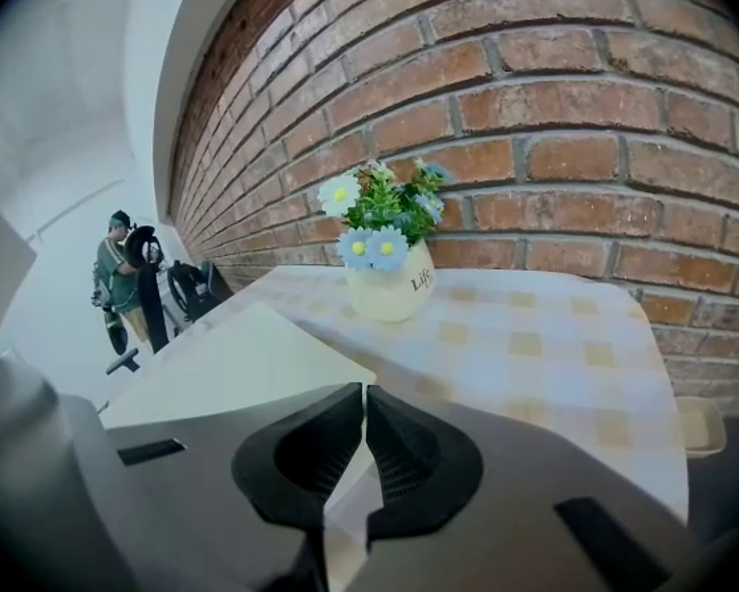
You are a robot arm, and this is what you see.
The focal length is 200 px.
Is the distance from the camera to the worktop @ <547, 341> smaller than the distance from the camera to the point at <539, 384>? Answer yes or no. no
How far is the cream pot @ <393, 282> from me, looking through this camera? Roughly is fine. 222 mm
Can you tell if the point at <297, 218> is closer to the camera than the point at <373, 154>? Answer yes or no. no
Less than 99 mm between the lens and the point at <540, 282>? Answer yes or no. no
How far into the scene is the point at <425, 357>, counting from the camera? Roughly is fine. 192 mm
